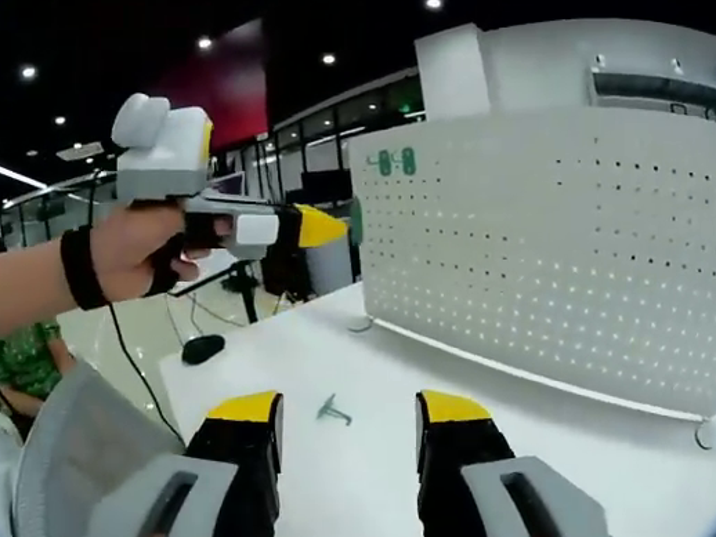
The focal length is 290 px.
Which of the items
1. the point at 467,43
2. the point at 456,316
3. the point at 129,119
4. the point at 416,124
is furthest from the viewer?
the point at 467,43

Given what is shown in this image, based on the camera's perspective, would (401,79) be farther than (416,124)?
Yes

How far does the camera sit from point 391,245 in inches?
20.27

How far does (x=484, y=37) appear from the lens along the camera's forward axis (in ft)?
6.548

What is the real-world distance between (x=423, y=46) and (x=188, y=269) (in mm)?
3207

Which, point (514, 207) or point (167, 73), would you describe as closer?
point (514, 207)

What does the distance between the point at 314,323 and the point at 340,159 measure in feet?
14.509

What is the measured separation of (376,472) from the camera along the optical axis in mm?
262

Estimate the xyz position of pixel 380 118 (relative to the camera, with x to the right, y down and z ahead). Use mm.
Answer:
(344, -2178, 3828)

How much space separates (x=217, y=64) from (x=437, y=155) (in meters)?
0.653

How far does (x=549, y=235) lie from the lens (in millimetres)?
305

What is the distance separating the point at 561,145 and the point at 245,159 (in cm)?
668.4

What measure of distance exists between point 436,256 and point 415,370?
0.185 m

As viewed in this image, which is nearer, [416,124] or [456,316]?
[416,124]

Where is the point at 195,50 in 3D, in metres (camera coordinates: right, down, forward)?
(-0.476, -0.643, 0.580)

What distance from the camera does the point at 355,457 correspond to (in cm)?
28.6

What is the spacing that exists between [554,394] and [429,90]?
2.934 meters

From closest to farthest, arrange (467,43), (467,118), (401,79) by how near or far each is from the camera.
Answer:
(467,118) < (467,43) < (401,79)

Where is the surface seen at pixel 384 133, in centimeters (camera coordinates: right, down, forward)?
(4.6, -22.5, 45.0)

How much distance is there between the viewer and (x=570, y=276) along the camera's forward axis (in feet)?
0.966

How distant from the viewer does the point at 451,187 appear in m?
0.394

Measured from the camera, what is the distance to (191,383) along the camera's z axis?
423 mm

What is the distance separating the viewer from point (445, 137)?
373mm
